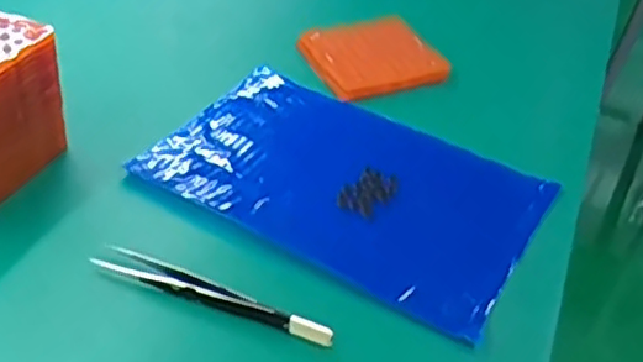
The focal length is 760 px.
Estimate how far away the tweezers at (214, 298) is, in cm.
37.5
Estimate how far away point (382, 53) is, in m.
0.58
